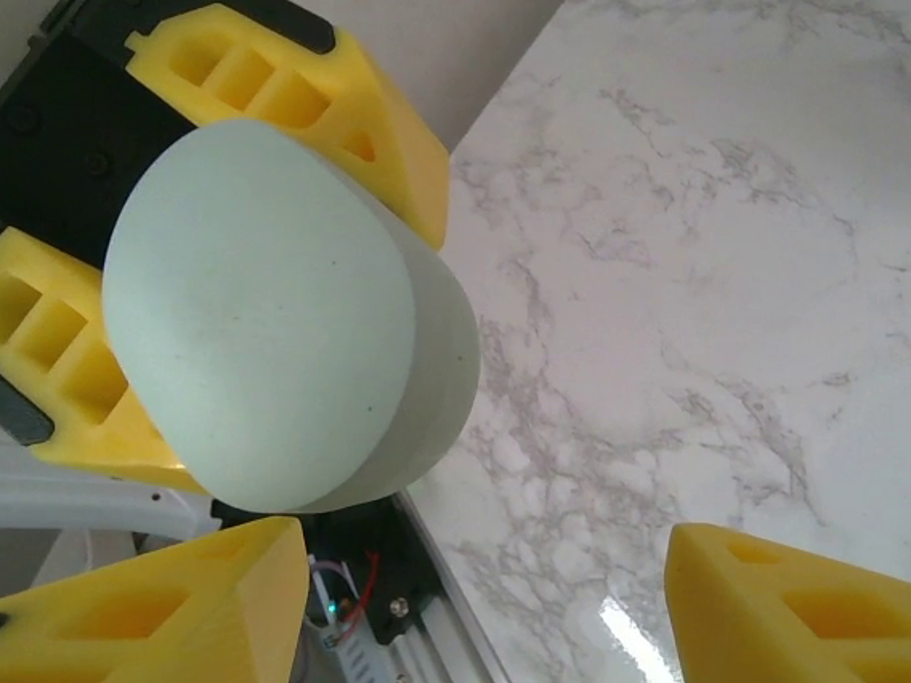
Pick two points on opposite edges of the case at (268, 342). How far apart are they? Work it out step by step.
Real size: about 3.9 cm
Endpoints: (172, 448), (388, 212)
Size in the image = sqrt((388 - 172)^2 + (448 - 212)^2) = 320 px
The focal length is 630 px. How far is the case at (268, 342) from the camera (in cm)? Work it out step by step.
Distance = focal length * real size / size in the image = 630 * 3.9 / 320 = 7.7 cm
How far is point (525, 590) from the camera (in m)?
0.423
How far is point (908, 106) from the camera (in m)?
0.379
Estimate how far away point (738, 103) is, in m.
0.463
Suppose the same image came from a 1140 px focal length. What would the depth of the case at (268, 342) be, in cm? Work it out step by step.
Distance = focal length * real size / size in the image = 1140 * 3.9 / 320 = 13.9 cm
